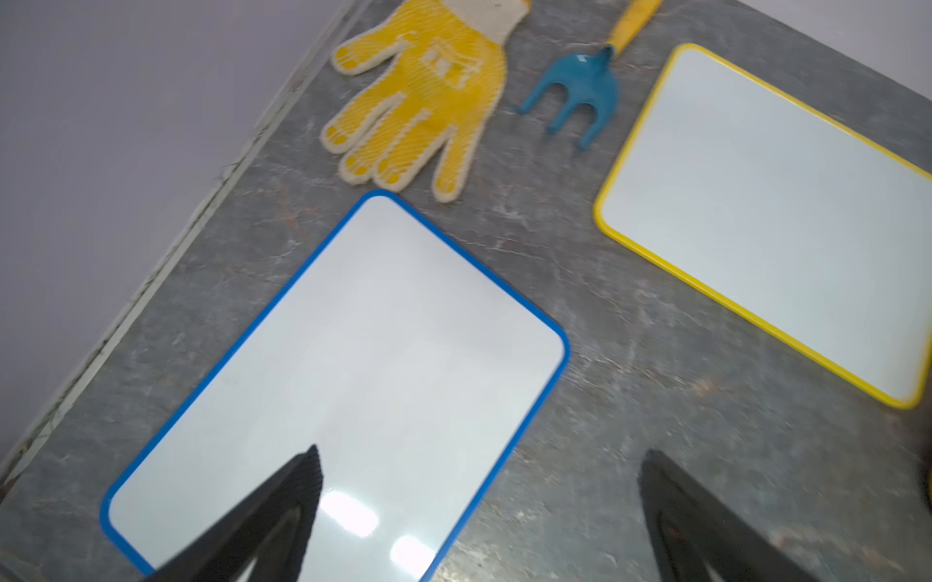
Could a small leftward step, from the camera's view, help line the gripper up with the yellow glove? yes
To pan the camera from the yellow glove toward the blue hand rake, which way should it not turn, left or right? left
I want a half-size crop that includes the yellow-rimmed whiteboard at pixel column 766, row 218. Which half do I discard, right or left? left
